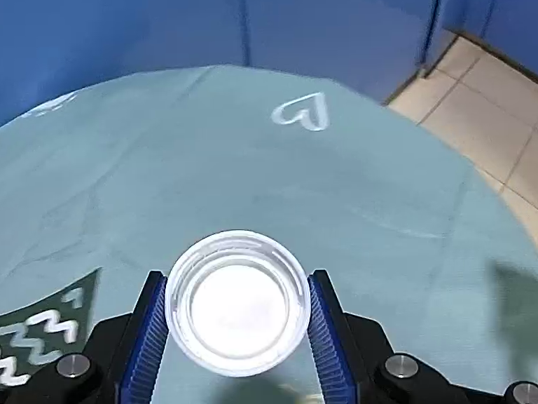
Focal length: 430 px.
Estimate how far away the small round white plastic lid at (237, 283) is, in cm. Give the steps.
True size ≈ 4.4 cm
Edges: (237, 230), (237, 376)
Size in the image = 376 − 230 = 146 px
Depth = focal length × true size ÷ size in the image = 430 × 4.4 ÷ 146 = 13.0 cm
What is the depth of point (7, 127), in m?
0.376
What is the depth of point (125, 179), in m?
0.318
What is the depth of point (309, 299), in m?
0.115
